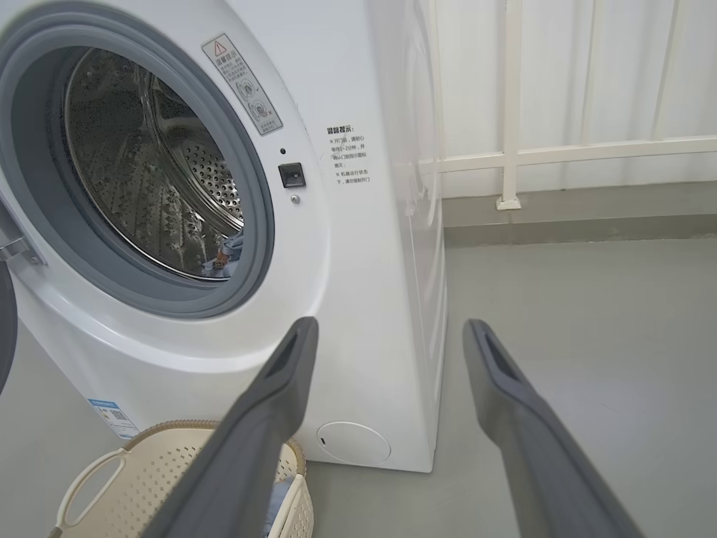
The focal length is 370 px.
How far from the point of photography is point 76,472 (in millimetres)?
655

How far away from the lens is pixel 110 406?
61.8 centimetres

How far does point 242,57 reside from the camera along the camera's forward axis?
291 mm

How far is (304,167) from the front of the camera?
1.074 ft

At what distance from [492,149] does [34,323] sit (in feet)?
3.619

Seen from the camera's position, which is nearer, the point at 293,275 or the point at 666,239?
the point at 293,275

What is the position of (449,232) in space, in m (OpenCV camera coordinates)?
(0.274, -0.109, 1.080)

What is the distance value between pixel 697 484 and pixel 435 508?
34.0 centimetres

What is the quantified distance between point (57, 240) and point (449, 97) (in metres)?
0.963

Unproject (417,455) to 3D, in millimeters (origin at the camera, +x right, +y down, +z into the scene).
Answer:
(79, 248, 478)

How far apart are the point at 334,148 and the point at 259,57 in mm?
90

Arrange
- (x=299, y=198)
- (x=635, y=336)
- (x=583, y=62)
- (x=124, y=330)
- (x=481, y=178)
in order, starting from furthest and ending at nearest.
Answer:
1. (x=481, y=178)
2. (x=583, y=62)
3. (x=635, y=336)
4. (x=124, y=330)
5. (x=299, y=198)

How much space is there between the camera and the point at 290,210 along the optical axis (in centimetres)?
35.6

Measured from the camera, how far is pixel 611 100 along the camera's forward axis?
0.942m

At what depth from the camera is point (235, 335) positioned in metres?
0.470

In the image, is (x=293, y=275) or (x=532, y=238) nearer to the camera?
(x=293, y=275)

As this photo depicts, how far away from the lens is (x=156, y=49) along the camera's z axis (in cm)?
30.3

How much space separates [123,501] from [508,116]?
1.143 metres

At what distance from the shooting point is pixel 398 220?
1.046ft

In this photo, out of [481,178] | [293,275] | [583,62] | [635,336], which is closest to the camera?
[293,275]

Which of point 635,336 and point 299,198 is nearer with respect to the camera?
point 299,198

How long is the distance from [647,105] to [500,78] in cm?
40.7

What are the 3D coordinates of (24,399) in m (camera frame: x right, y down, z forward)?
(-0.796, 0.310, 0.878)
